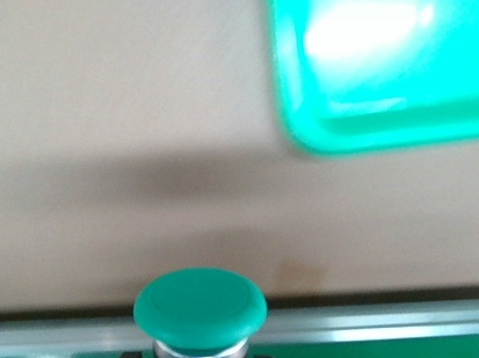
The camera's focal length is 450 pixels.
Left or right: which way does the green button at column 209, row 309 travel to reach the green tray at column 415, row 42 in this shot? Right
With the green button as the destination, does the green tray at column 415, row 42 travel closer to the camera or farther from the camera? Closer
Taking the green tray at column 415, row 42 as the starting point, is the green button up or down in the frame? Down
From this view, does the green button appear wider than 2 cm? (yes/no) Yes
